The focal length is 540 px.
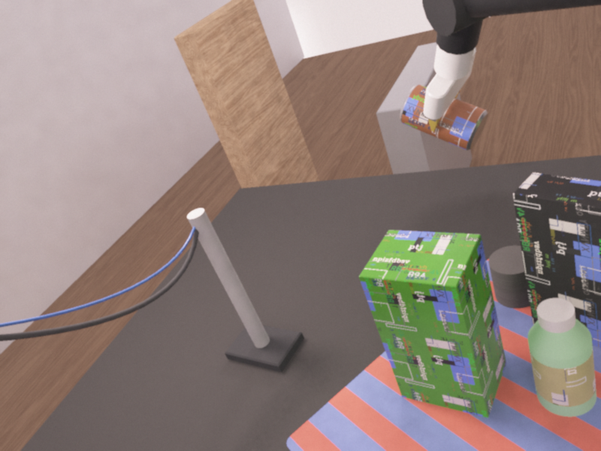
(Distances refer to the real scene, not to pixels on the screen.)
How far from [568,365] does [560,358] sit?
10 millimetres

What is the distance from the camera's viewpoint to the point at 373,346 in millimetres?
667

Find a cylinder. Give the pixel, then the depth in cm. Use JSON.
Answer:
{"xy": [509, 277], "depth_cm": 61.7}

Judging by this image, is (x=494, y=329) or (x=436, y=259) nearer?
(x=436, y=259)

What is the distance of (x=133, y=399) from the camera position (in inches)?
28.89

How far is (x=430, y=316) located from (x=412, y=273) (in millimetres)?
44

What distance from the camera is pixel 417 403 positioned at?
57.8 cm

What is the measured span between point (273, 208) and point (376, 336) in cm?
43.3

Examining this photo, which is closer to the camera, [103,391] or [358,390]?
[358,390]

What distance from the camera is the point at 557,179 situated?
0.518 meters

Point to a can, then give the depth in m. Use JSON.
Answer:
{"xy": [453, 122], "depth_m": 0.825}

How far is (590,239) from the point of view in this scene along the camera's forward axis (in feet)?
1.606

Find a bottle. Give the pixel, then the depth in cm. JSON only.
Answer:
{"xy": [562, 359], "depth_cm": 47.1}

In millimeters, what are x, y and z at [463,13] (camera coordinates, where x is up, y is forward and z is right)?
(250, 639, 191)

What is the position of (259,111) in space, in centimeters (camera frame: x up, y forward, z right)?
(42.8, 204.4, -15.4)

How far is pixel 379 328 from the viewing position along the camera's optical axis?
1.759 ft

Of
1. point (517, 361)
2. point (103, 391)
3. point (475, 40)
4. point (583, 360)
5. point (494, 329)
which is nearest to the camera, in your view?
point (583, 360)

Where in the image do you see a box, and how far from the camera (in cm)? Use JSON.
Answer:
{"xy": [437, 318], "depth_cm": 48.4}

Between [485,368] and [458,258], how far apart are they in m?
0.125

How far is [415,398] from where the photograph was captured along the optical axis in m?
0.579

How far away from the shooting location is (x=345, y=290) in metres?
0.774
